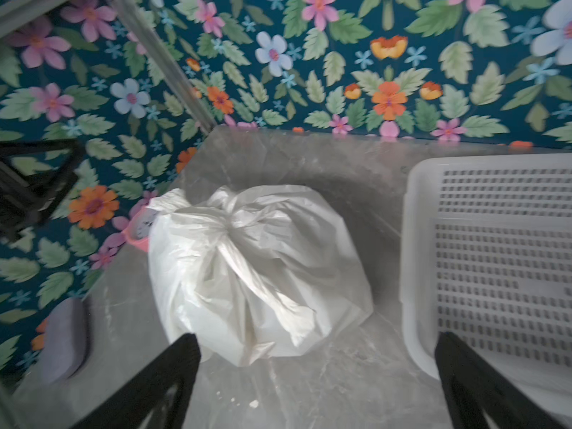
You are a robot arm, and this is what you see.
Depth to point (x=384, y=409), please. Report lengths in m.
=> 0.301 m
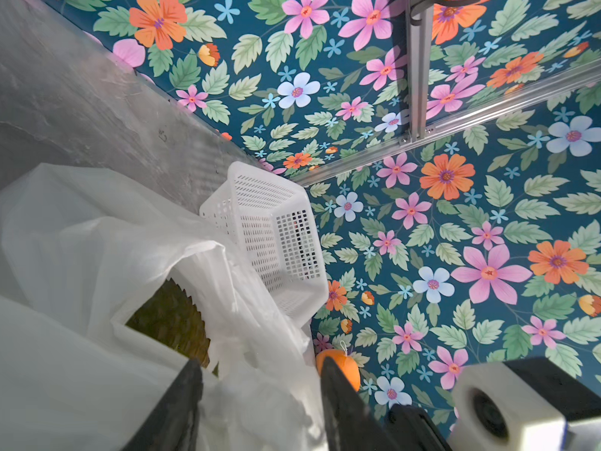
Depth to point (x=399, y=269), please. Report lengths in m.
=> 0.755 m
